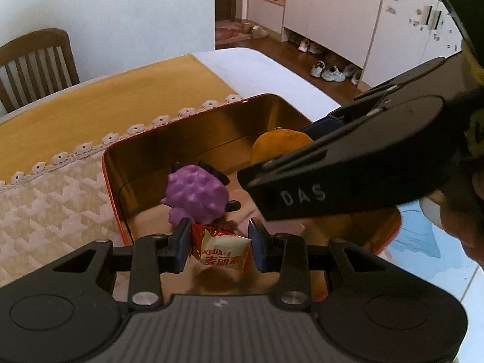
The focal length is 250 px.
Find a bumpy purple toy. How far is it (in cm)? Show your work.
Pixel: (197, 196)
Endpoints: (165, 196), (228, 193)
Span in the image = √((228 - 165)² + (196 - 193)²) = 63 px
Actual span ≈ 4.8 cm
Distance from the camera = focal length × actual span / span in the image = 250 × 4.8 / 63 = 19.0 cm
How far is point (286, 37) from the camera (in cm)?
235.3
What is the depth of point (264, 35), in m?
2.445
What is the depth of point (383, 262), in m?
0.071
